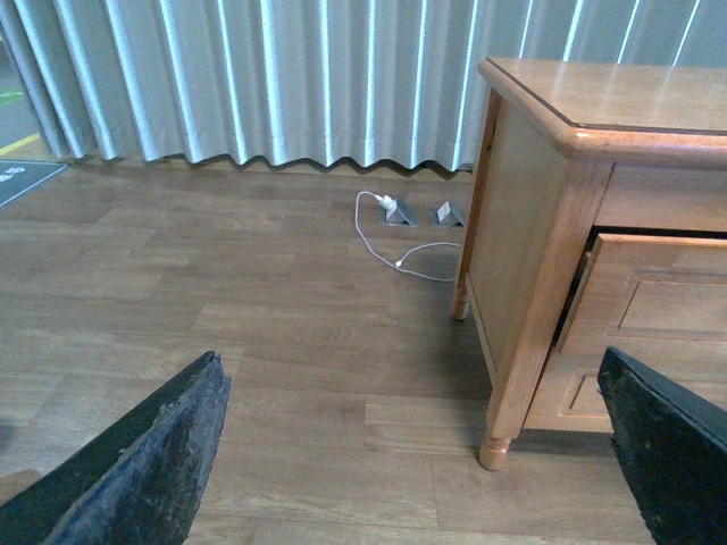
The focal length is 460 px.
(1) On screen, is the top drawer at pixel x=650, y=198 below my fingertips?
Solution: No.
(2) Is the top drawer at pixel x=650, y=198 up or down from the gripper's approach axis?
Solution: Down.
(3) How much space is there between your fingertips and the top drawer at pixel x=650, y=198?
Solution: Approximately 41 centimetres.
